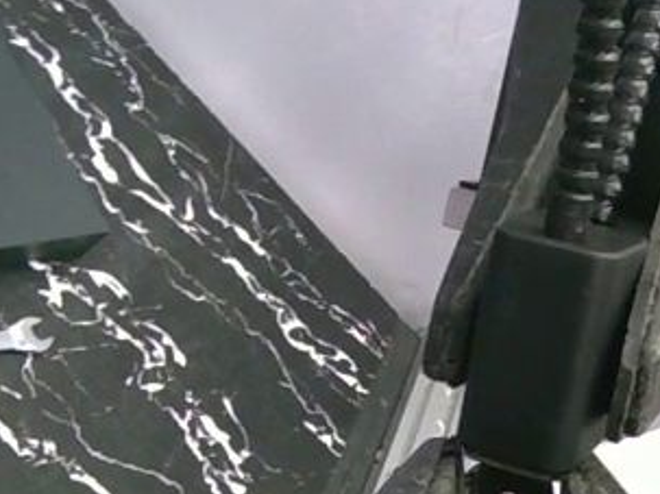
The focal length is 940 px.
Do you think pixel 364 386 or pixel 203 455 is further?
pixel 364 386

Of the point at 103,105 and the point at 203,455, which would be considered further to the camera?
the point at 103,105

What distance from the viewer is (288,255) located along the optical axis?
753mm

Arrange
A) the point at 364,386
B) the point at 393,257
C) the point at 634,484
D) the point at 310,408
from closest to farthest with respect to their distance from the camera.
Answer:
1. the point at 634,484
2. the point at 310,408
3. the point at 364,386
4. the point at 393,257

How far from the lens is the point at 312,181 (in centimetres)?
80.5

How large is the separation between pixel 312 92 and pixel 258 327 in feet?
0.695

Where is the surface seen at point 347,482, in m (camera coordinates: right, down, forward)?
(0.014, 0.168, 0.671)

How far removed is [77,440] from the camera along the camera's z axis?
52.8cm

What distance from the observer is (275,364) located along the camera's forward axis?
26.52 inches

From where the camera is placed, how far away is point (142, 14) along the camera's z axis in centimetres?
77.8

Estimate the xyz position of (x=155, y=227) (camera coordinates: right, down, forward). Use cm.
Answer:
(-11.1, -1.1, 66.4)

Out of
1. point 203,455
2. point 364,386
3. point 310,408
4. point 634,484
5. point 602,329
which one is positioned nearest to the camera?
point 602,329

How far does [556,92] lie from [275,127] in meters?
0.656

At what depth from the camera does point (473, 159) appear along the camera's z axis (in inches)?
30.35

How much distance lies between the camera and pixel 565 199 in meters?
0.122

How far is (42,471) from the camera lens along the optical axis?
0.505 metres

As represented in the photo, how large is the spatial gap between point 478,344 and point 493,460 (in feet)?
0.055

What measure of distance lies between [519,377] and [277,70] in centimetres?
68.4

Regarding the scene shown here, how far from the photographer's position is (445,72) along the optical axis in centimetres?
74.5

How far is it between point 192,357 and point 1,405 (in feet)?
0.450

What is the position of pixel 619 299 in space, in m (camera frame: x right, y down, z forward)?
(0.038, 0.007, 0.120)

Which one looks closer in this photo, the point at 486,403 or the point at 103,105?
the point at 486,403

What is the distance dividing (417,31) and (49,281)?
0.333 meters
